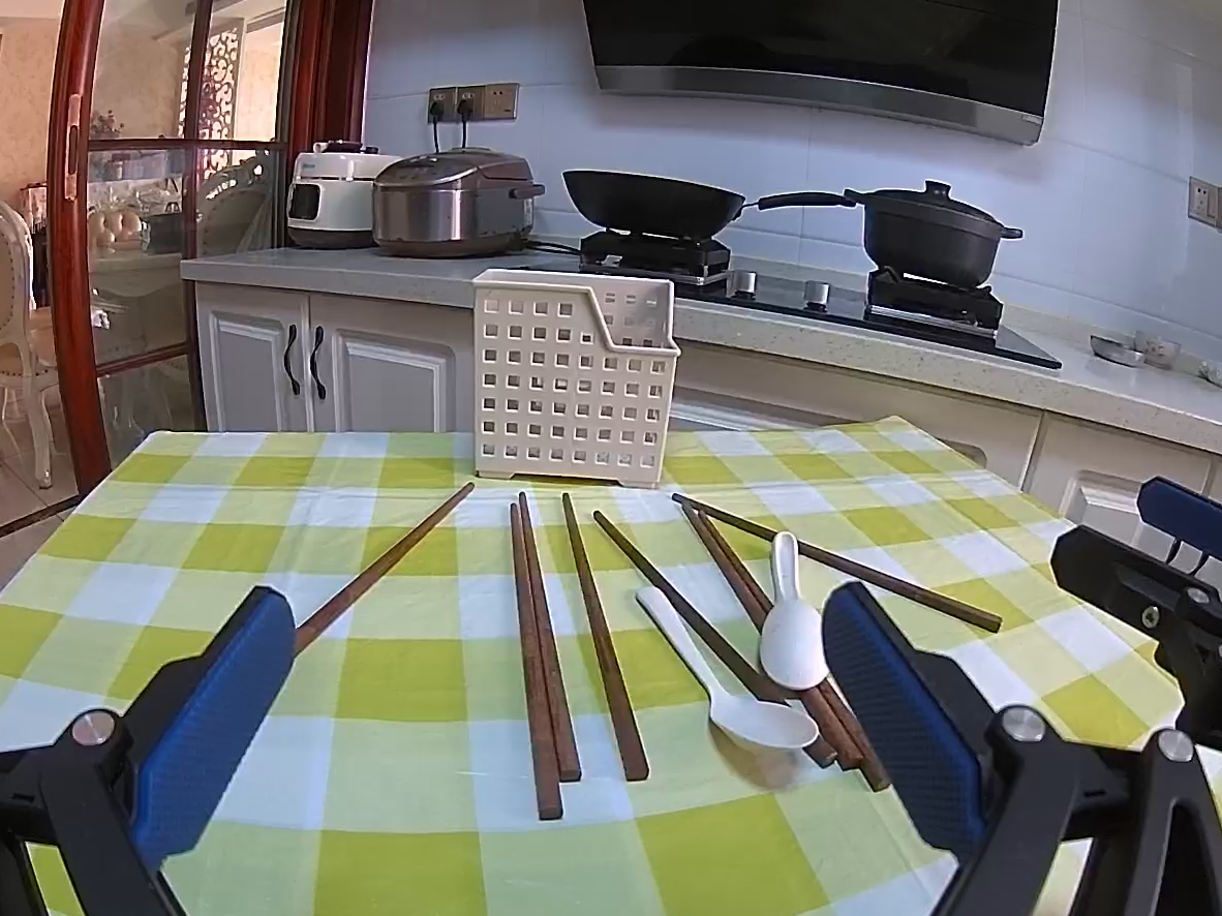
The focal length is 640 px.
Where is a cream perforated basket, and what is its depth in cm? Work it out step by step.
Pixel: (575, 356)
Edges: (476, 373), (673, 383)
Span in the image = sqrt((673 - 476)^2 + (383 - 373)^2) = 197 px
True span: about 14.0 cm
Depth = focal length * true span / span in the image = 640 * 14.0 / 197 = 45.5 cm
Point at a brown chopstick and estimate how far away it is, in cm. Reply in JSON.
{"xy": [633, 757], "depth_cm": 22.5}
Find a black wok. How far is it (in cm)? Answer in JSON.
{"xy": [627, 202], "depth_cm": 94.1}
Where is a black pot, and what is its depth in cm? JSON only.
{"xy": [925, 235], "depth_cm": 77.7}
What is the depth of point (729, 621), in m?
0.317
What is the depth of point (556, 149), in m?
1.372
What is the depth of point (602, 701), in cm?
25.9
